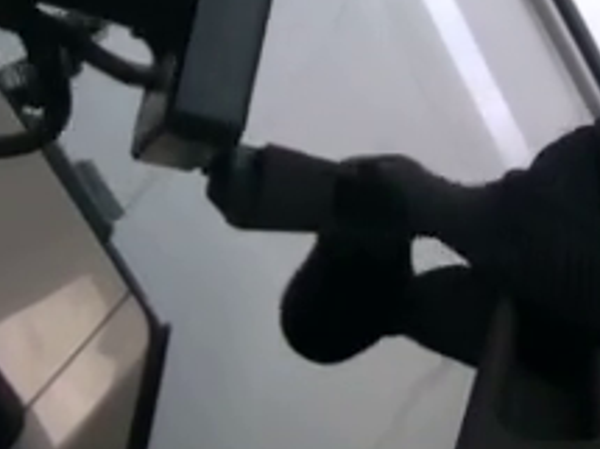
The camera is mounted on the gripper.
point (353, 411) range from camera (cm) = 88.9
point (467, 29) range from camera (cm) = 90.8
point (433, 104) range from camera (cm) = 90.2
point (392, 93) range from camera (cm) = 89.9
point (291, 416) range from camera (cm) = 88.4
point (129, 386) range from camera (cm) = 63.3
